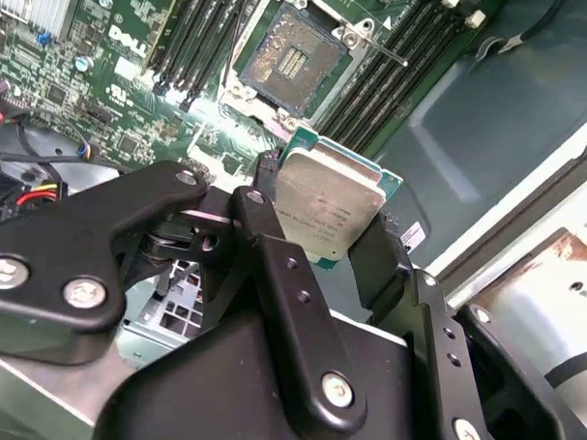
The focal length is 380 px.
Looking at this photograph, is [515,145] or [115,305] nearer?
[115,305]

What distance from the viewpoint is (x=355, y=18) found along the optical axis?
9.70 inches

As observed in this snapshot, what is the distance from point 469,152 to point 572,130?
57 mm

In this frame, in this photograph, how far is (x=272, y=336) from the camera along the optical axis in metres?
0.073

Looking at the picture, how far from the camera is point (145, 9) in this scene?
0.804ft

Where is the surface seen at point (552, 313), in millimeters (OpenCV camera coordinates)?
(236, 85, 345)

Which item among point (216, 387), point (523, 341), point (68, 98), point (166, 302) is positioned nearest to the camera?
point (216, 387)

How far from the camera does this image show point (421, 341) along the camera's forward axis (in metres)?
0.092

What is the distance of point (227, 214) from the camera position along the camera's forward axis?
11.1 cm

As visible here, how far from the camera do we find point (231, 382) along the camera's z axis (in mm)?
63

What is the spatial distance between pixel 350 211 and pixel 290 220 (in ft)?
0.078

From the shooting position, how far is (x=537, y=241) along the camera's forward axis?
1.205 feet

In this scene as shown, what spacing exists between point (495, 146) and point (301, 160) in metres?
0.114

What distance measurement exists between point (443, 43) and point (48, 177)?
0.300 m

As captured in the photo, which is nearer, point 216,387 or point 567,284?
point 216,387

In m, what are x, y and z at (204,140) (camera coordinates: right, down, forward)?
(-0.068, -0.061, 0.294)

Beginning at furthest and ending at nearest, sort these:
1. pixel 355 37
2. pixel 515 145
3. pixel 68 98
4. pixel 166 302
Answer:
pixel 166 302 → pixel 68 98 → pixel 355 37 → pixel 515 145

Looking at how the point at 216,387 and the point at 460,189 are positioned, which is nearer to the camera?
the point at 216,387

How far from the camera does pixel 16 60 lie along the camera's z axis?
26.3 cm

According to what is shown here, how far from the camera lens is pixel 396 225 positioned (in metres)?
0.152

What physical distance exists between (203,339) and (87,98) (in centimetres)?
27.1

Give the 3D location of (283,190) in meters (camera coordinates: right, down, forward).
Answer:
(-0.004, -0.011, 0.144)
